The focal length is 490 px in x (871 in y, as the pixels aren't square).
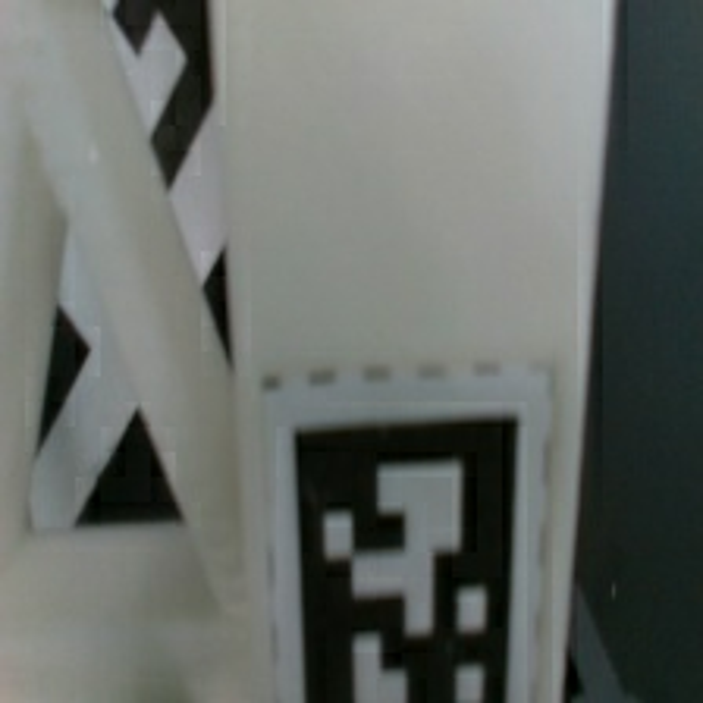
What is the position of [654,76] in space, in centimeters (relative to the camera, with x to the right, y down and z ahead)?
(5.8, -3.0, 9.7)

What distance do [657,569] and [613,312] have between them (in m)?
0.040

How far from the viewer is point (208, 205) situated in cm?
9.6

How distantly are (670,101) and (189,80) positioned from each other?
9.3cm

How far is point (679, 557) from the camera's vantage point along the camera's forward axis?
11.8 cm

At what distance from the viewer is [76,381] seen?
0.332 feet

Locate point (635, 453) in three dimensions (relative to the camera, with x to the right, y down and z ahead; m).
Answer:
(0.063, 0.014, 0.113)

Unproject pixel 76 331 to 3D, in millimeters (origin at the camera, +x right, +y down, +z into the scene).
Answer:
(-56, -2, 99)

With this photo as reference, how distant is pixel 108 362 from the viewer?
10.1 cm

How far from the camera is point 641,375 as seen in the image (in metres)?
0.109

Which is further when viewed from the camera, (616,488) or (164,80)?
(616,488)

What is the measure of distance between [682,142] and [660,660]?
7.2 cm

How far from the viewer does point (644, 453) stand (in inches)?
4.43

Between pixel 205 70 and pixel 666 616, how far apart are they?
0.127 metres

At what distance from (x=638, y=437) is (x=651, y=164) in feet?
0.113

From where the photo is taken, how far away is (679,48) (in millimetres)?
96

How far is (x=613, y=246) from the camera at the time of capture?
103 millimetres

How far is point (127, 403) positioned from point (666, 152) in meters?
0.113

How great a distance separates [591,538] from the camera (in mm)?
116
